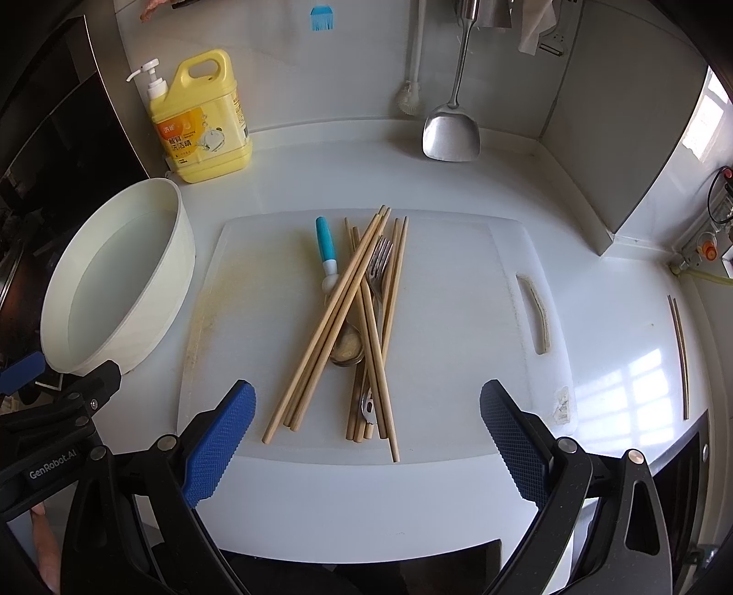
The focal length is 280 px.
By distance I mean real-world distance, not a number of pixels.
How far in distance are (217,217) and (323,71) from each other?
0.282 m

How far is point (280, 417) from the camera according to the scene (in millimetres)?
213

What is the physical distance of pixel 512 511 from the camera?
183 millimetres

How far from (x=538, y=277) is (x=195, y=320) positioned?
1.278ft

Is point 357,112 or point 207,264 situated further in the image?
point 357,112

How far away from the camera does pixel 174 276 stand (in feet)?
0.792

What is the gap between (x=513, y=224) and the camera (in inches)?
12.81

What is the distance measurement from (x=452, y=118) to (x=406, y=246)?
238 mm

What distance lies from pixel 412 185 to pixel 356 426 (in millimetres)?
318

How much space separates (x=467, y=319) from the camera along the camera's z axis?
262 mm

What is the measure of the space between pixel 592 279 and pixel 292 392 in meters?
0.404

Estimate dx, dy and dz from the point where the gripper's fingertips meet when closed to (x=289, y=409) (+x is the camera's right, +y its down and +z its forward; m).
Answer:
(-0.066, 0.044, 0.088)

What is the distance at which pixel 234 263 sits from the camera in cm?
29.1

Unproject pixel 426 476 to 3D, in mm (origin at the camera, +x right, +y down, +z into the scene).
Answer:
(48, 135, 201)

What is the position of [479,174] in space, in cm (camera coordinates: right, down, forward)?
(17.8, -22.3, 39.0)

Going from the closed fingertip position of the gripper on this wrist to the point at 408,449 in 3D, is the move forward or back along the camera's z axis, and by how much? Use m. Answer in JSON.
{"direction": "forward", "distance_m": 0.080}

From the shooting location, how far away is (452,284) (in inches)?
10.99

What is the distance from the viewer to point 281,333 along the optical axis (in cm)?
25.3

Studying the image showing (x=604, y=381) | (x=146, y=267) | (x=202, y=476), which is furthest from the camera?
(x=146, y=267)

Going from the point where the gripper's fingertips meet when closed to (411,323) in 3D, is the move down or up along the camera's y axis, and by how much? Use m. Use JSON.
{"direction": "up", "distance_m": 0.026}

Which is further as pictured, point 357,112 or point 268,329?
point 357,112

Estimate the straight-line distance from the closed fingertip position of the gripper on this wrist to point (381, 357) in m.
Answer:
0.109

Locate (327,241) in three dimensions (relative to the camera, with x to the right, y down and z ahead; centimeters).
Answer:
(-4.1, -7.0, 27.1)

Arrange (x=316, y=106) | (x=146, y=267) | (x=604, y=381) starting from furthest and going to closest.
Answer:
(x=316, y=106) → (x=146, y=267) → (x=604, y=381)

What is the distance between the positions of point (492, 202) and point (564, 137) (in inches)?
9.65

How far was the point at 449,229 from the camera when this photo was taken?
0.313 metres

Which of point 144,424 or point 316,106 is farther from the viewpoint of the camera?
point 316,106
